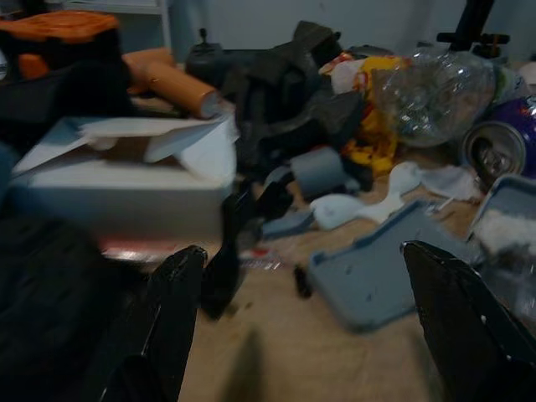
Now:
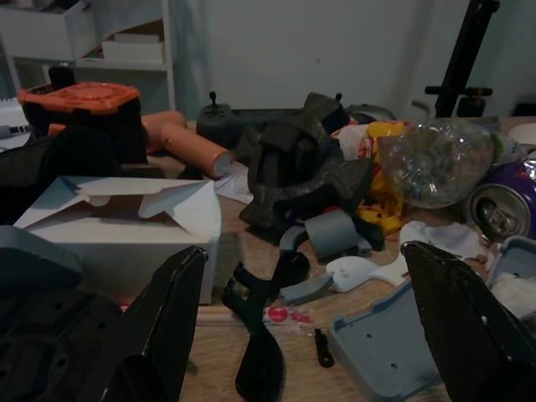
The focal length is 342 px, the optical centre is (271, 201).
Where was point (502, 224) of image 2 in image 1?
[497, 165]
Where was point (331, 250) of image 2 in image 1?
[317, 190]
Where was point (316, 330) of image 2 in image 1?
[296, 264]
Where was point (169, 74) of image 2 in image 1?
[164, 19]
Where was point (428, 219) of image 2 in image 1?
[421, 161]
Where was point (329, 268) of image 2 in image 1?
[313, 205]
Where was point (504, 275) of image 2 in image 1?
[491, 213]
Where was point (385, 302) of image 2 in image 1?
[368, 238]
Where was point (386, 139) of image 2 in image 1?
[380, 72]
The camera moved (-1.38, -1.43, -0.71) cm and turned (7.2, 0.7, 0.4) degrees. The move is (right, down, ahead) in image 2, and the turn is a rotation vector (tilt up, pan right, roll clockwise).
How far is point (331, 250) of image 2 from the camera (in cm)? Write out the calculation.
Same point in image 1: (317, 190)
Lens distortion: small
With the camera's turn undone = (317, 190) rotated by (-7.2, -0.7, -0.4) degrees = (313, 233)
Parallax in x = 313 - 331 = -18 px
Pixels from centre = 313 - 271 = 42 px
Depth = (focal length * move right - pixels from centre * move ahead) / parallax = (342 * (-1.38) - 42 * (-0.71)) / (-18) = (-471.96 - (-29.82)) / (-18) = -442.14 / (-18) = 24.6 cm
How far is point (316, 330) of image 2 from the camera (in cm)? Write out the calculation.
Same point in image 1: (296, 264)
Lens distortion: small
With the camera's turn undone = (296, 264) rotated by (-7.2, -0.7, -0.4) degrees = (293, 309)
Parallax in x = 293 - 316 = -23 px
Pixels from centre = 293 - 271 = 22 px
Depth = (focal length * move right - pixels from centre * move ahead) / parallax = (342 * (-1.38) - 22 * (-0.71)) / (-23) = (-471.96 - (-15.62)) / (-23) = -456.34 / (-23) = 19.8 cm
